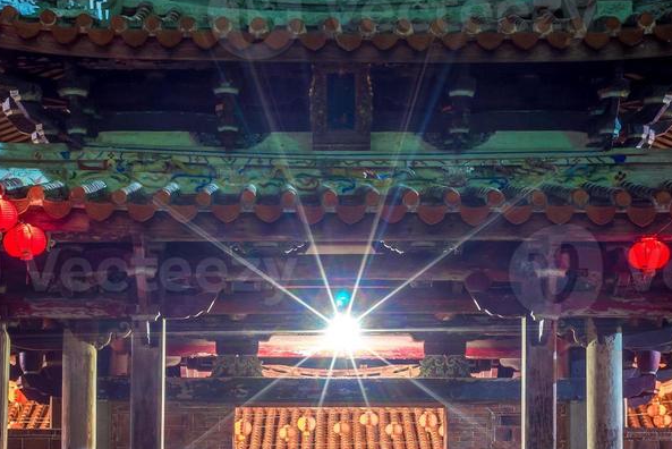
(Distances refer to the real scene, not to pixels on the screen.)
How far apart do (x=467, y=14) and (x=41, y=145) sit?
153 inches

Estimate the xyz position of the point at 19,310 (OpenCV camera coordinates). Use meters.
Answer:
(-2.65, 0.72, 11.70)

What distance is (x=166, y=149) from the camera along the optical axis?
39.9ft

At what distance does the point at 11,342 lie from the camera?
42.9 feet

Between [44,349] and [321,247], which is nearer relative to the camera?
[321,247]

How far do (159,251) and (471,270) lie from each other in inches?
102

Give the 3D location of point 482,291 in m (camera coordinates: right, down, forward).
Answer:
(1.22, 0.57, 11.68)

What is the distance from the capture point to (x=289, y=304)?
13.0 meters

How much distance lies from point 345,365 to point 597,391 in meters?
8.85

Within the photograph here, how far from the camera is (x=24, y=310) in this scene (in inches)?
461

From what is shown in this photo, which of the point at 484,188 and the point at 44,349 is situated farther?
the point at 44,349

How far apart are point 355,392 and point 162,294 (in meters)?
3.02

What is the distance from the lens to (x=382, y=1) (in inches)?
517

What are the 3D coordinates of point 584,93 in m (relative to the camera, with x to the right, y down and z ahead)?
(2.15, -1.13, 12.21)

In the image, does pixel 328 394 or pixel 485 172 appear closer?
pixel 485 172

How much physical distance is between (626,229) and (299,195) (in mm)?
2553

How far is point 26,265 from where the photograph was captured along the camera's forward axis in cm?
1148

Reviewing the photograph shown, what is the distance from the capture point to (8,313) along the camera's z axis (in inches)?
461

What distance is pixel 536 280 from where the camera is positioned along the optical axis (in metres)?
11.4

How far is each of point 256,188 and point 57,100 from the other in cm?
229

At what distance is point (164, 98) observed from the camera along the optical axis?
40.0 feet
